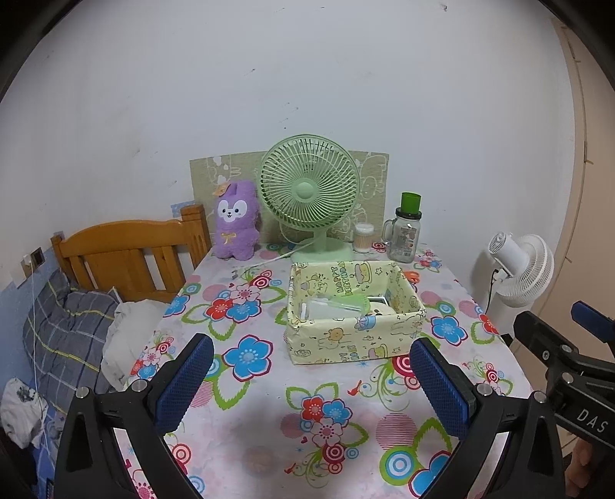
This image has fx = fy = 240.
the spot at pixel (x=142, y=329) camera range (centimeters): 47.2
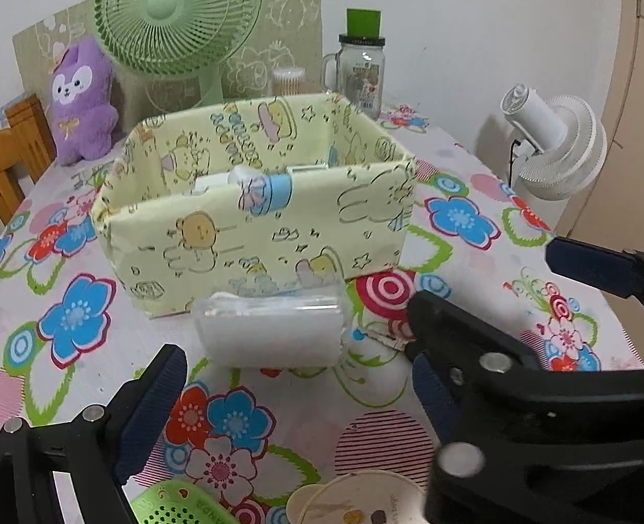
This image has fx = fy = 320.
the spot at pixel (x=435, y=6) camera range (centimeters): 46.7
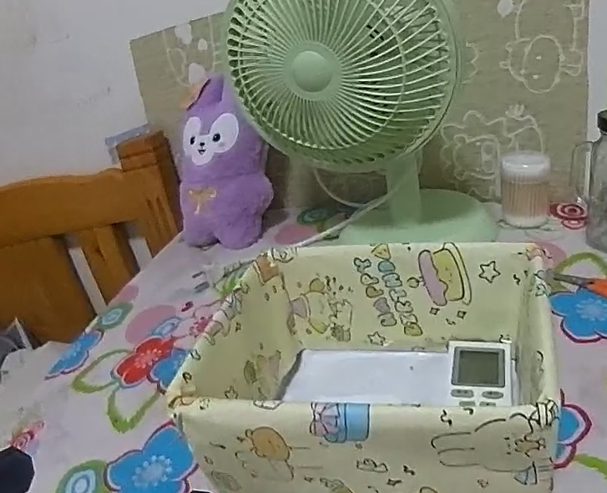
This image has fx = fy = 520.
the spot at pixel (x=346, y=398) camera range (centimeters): 35.3
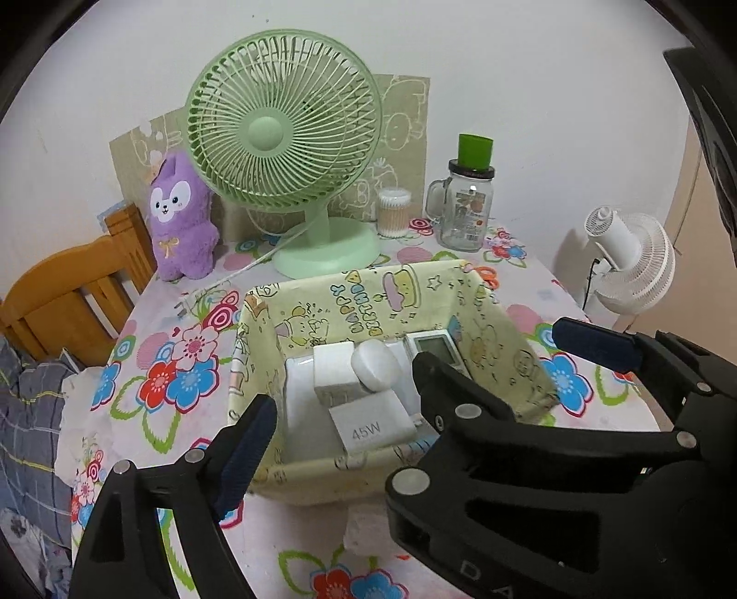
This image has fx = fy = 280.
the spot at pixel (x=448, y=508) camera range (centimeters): 4.6
